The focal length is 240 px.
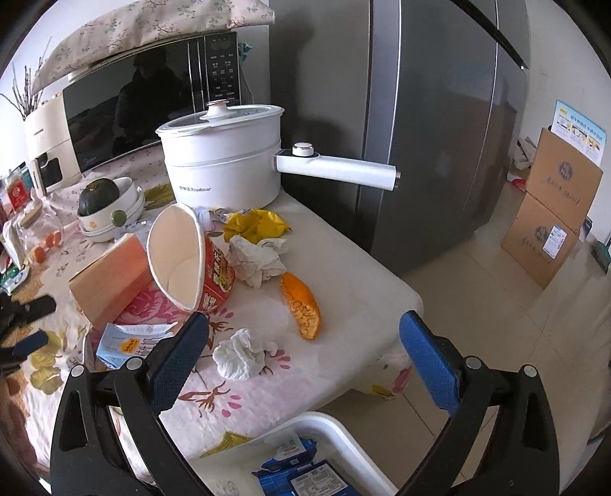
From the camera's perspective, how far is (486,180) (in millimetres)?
626

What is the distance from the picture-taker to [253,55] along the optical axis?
0.592 m

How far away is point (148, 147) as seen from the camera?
0.449 meters

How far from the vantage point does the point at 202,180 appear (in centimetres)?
32.9

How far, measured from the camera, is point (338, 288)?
28.8 cm

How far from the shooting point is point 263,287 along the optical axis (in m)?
0.288

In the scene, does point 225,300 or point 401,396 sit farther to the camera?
point 401,396

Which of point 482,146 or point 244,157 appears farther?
point 482,146

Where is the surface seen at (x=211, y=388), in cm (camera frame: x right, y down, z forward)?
(-9.1, 13.6, 18.7)

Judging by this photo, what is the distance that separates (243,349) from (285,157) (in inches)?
11.55

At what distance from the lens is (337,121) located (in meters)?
0.452

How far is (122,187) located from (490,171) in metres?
1.077

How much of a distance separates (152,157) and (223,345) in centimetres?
52.8

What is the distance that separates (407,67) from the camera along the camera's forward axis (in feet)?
0.850

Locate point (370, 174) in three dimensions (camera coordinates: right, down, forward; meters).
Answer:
(0.100, -0.116, 0.342)

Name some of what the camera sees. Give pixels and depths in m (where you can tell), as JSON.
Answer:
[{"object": "crumpled tissue", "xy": [256, 260], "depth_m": 0.272}, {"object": "microwave", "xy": [134, 111], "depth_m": 0.355}, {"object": "grey fridge", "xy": [420, 115], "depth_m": 0.330}, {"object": "white electric pot", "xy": [225, 164], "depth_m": 0.320}, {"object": "white tissue wad", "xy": [241, 355], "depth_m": 0.188}, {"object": "noodle cup", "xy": [187, 256]}]

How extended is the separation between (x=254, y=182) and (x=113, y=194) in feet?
0.999

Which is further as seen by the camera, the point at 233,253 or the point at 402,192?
the point at 402,192
